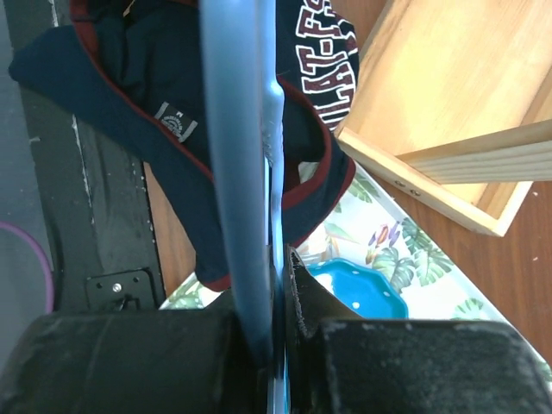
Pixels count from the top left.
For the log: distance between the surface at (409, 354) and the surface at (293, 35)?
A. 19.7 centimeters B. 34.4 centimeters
B

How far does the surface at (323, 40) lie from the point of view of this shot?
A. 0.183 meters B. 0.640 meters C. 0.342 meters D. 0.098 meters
C

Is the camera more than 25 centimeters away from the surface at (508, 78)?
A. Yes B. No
A

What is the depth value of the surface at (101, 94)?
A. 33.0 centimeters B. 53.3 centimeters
A

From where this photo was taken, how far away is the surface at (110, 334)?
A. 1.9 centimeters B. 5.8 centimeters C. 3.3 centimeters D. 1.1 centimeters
C

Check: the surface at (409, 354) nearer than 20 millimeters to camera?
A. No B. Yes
A

